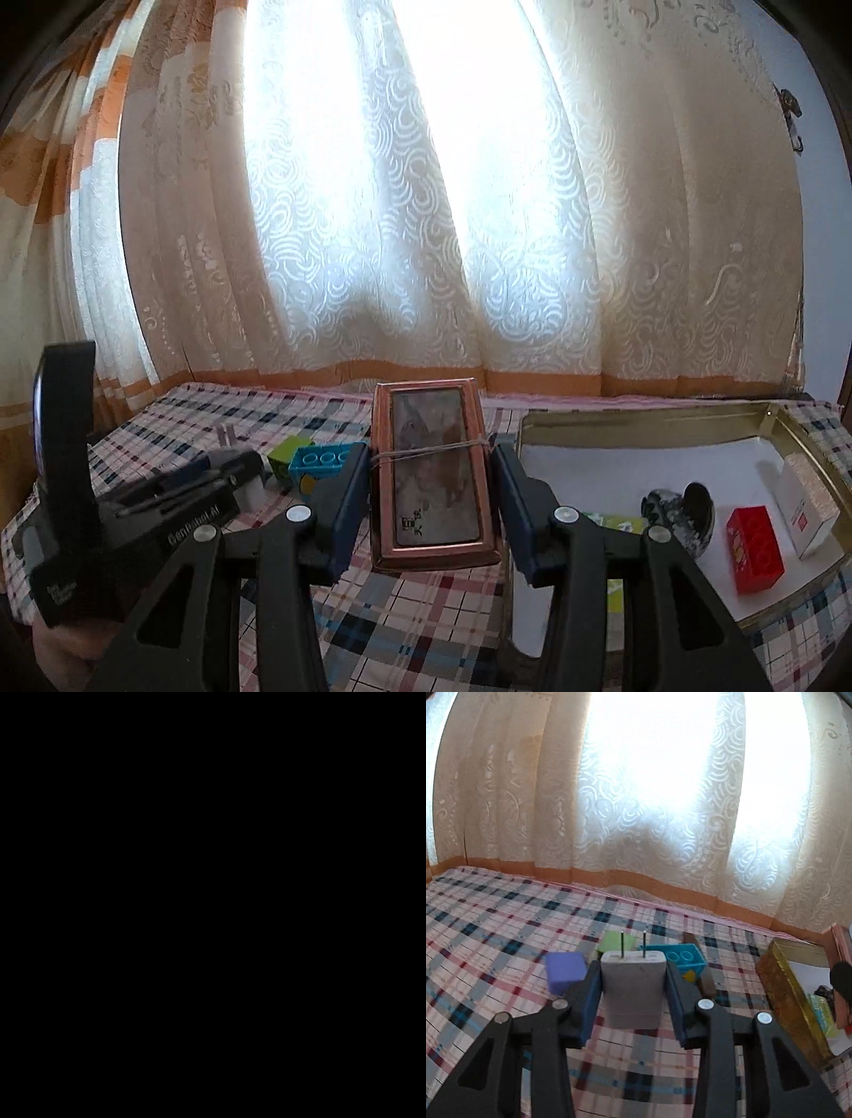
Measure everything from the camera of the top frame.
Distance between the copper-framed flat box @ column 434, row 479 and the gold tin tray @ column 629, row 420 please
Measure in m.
0.224 m
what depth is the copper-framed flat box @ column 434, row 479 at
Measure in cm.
10.3 cm
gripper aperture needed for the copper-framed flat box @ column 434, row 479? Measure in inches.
1.5 in
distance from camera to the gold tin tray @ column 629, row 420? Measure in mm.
245 mm
